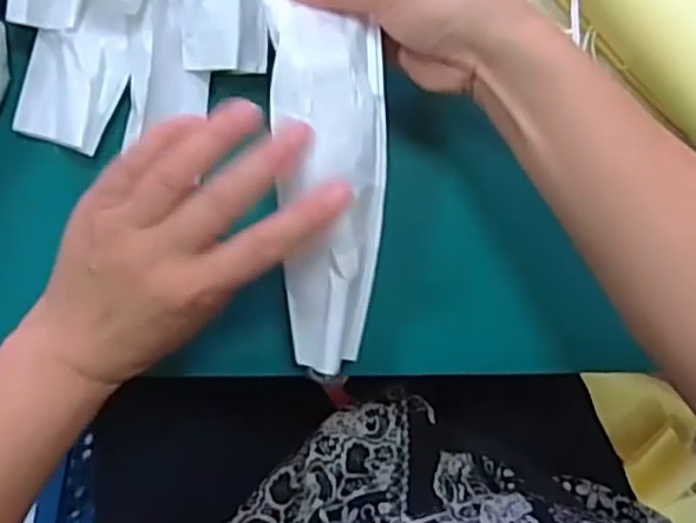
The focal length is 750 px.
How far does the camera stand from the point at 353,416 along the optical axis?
0.51 m

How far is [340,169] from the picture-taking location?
0.35 m

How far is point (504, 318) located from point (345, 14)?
186 millimetres

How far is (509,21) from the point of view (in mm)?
324

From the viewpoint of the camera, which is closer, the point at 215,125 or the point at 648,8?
the point at 215,125

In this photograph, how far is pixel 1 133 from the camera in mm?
405

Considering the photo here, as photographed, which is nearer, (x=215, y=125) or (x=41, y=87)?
(x=215, y=125)

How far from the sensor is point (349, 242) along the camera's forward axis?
358mm

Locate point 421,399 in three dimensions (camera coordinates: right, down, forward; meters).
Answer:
(0.050, 0.092, 0.498)

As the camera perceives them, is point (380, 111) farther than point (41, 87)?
No

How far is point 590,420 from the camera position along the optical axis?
0.58m

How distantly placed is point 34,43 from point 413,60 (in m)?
0.20

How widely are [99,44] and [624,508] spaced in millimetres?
419

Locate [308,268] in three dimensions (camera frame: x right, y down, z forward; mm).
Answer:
(-18, 3, 363)

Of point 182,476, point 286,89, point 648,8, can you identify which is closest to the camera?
point 286,89

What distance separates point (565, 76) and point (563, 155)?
0.115 ft

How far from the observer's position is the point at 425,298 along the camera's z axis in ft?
1.35

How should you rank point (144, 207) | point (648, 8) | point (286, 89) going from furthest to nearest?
point (648, 8) > point (286, 89) > point (144, 207)

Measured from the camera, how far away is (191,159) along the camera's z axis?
0.994 ft

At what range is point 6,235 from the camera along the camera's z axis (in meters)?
0.40

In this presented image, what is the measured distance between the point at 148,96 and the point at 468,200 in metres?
0.18

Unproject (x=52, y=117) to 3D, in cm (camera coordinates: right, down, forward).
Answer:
(-15.4, -7.6, 40.0)

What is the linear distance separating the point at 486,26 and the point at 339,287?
0.451ft
